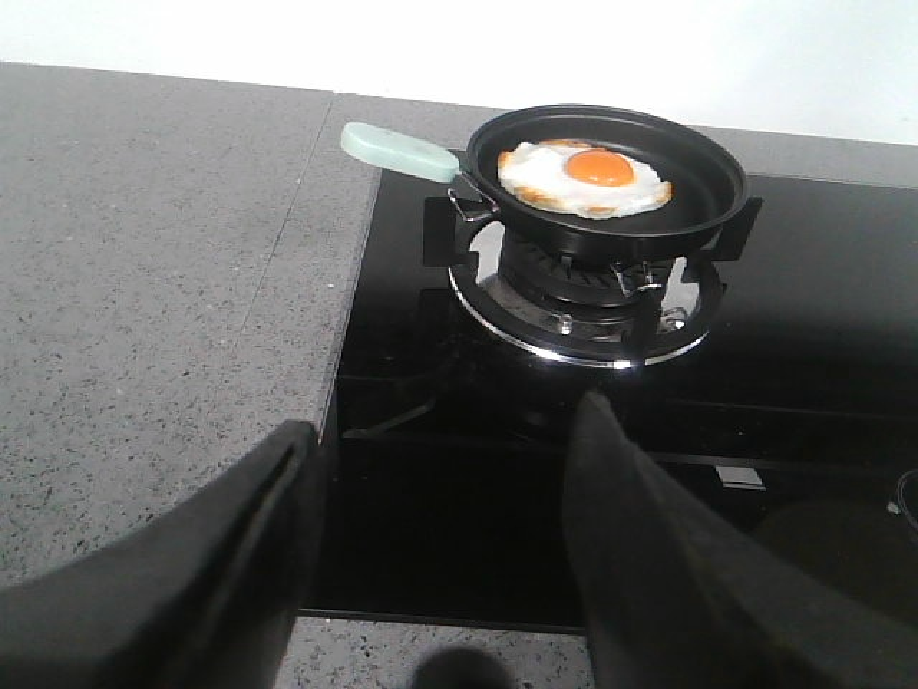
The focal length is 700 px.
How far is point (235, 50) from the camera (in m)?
0.648
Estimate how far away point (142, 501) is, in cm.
32.0
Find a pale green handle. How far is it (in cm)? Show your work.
Location: (380, 147)
Edges: (342, 136), (458, 169)
Size in the image = sqrt((458 - 342)^2 + (169 - 136)^2) = 121 px
Physical size ≈ 6.2 cm
Distance = focal length * physical size / size in the image = 700 * 6.2 / 121 = 35.9 cm
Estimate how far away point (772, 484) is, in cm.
35.1
